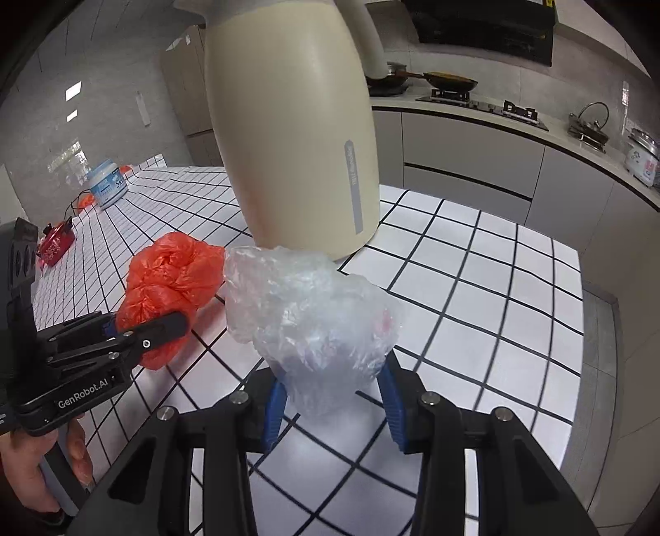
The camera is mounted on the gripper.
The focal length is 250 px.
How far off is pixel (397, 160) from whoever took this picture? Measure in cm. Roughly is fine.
Roughly 130 cm.
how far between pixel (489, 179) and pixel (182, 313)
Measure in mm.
My estimate is 1391 mm.
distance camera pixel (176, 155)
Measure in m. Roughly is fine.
2.04 m, roughly.
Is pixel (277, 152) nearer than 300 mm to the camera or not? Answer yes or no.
yes
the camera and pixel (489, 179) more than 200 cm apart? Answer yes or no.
no
